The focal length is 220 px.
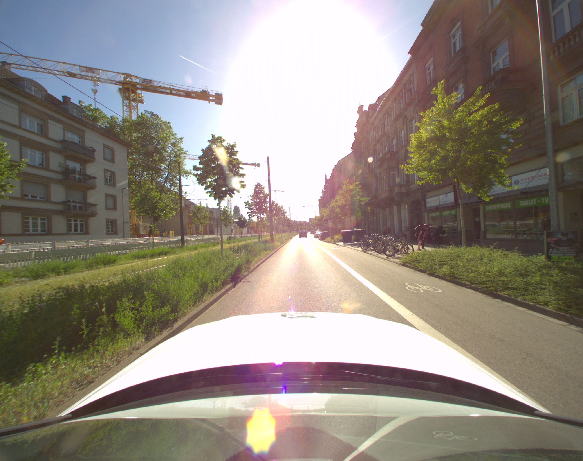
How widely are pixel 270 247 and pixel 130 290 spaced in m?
14.1

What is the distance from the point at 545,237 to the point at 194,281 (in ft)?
30.2

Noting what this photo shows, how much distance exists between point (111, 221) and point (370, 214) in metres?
36.3

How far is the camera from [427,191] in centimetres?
1853

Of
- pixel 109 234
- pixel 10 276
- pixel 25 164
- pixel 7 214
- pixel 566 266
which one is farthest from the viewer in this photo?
pixel 109 234

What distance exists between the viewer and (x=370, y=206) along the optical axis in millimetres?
27240

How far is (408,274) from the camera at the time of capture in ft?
24.3

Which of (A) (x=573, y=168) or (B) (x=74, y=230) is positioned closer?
(A) (x=573, y=168)

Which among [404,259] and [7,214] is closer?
[404,259]

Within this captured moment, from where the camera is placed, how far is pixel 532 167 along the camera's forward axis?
398 inches

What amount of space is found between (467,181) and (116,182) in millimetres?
37810

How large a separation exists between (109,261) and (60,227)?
16.3 meters

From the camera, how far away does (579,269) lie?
4.34 meters

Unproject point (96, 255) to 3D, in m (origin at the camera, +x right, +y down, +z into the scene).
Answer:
(-11.30, 1.48, 12.37)

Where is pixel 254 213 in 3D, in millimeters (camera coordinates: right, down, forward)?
(-3558, -1313, 18925)

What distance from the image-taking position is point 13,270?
10.4 m

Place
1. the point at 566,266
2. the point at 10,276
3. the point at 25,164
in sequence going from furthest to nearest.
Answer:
the point at 25,164
the point at 10,276
the point at 566,266

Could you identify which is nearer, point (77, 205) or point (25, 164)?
point (25, 164)

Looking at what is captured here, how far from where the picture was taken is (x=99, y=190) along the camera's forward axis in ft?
88.5

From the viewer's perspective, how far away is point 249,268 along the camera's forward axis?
8.40 meters

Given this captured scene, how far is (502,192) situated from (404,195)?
10.2m

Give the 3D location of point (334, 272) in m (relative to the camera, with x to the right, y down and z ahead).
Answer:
(1.45, 1.59, 8.21)

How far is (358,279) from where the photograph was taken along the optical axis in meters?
6.89
